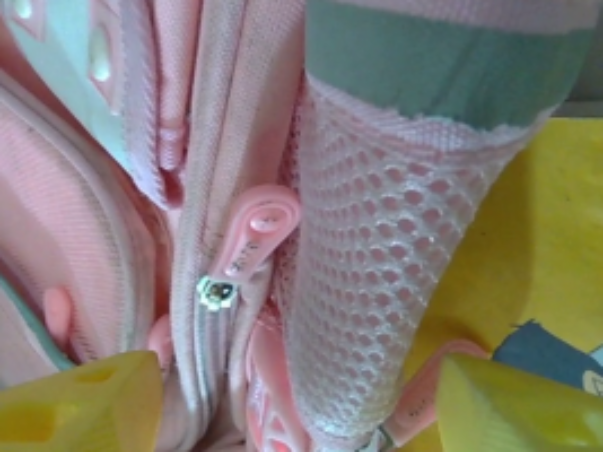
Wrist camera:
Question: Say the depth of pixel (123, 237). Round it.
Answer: 6 in

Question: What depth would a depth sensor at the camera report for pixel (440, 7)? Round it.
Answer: 2 in

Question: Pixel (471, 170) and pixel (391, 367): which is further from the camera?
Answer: pixel (391, 367)

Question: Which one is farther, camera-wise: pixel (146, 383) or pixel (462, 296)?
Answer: pixel (462, 296)

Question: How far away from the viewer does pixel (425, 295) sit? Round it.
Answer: 3 in

